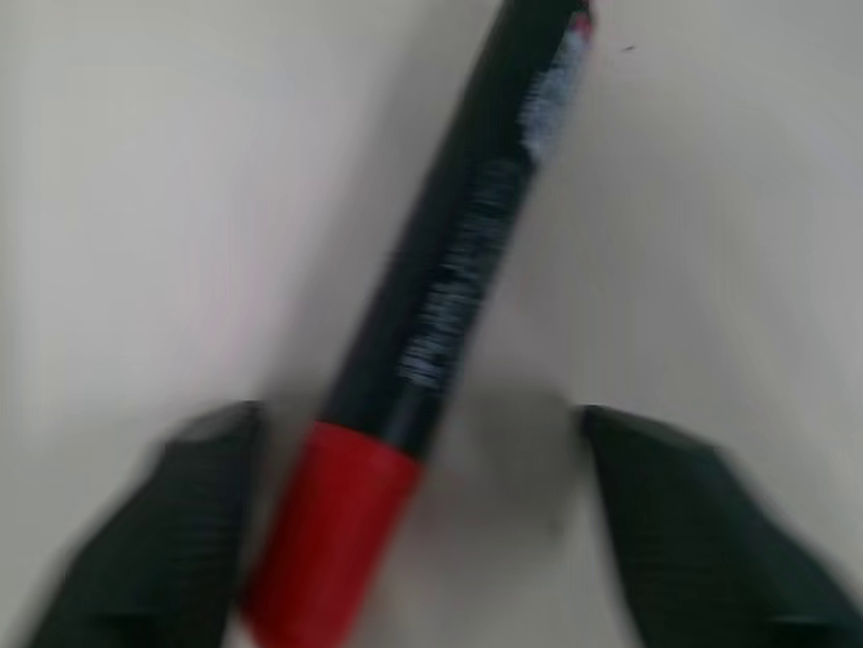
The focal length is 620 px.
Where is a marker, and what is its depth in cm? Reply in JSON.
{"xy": [359, 468], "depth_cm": 8.7}
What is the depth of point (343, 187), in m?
0.108
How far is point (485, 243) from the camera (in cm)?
9.0
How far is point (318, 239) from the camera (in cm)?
10.6
